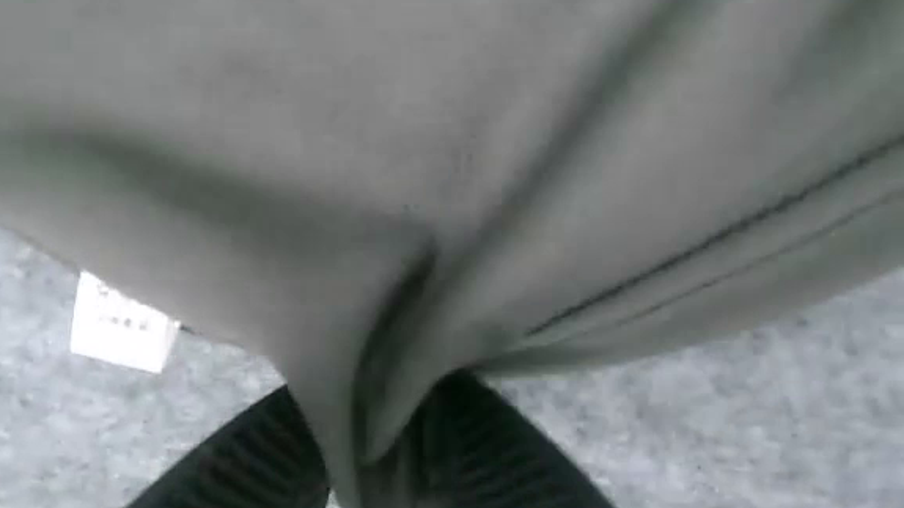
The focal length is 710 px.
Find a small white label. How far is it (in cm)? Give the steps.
Location: (115, 329)
Opposite edges: (75, 311), (173, 343)
Size in pixels = √((173 − 75)² + (343 − 311)²) = 103 px
Physical size ≈ 1.7 cm
Distance = focal length × physical size ÷ size in pixels = 710 × 1.7 ÷ 103 = 11.7 cm
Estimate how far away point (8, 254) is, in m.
0.110
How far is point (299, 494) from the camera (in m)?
0.096
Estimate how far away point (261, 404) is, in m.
0.110
